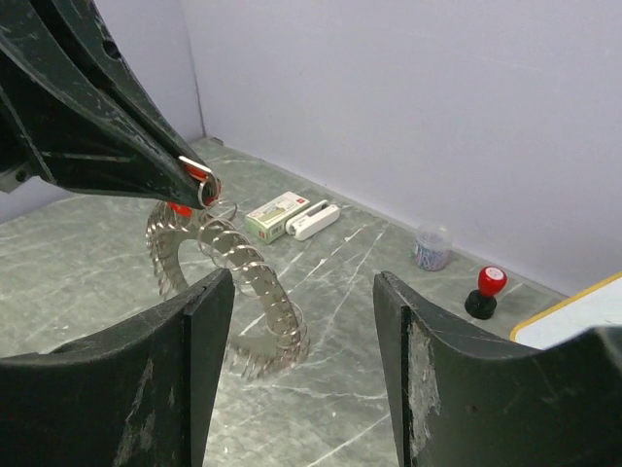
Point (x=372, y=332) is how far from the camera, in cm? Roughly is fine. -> 52
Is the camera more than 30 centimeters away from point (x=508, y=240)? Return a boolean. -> true
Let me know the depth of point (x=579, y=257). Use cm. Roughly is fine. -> 56
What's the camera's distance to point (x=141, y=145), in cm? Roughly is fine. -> 18
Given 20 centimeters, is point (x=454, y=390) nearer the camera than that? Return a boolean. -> true
